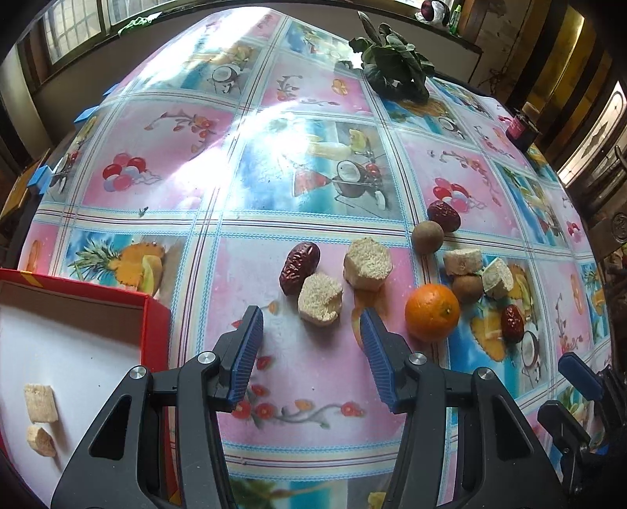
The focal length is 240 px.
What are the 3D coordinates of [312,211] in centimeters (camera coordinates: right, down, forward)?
(0.1, -3.1, 16.4)

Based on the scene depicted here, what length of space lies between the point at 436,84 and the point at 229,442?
598mm

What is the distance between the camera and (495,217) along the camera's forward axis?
187 millimetres

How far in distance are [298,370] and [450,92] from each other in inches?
21.02

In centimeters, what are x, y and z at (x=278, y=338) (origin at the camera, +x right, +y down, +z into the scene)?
(-1.8, 4.5, 12.6)

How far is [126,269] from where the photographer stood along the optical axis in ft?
0.435

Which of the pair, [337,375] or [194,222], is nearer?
[337,375]

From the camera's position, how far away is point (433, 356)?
12.6 centimetres

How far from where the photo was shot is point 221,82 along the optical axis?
0.677 ft

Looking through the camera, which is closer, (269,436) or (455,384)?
(455,384)

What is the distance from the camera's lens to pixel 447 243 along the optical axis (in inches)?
6.48

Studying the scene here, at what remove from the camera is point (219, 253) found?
0.145 meters

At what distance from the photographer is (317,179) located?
0.585 ft

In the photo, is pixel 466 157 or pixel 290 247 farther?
pixel 466 157

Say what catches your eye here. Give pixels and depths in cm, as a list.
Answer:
- orange [432, 312]: 11.3 cm
- red box [155, 333]: 10.0 cm
- red date [299, 267]: 13.0 cm

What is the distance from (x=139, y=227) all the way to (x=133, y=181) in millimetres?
51

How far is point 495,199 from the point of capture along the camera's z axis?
200mm

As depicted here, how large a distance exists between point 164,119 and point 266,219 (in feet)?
0.523
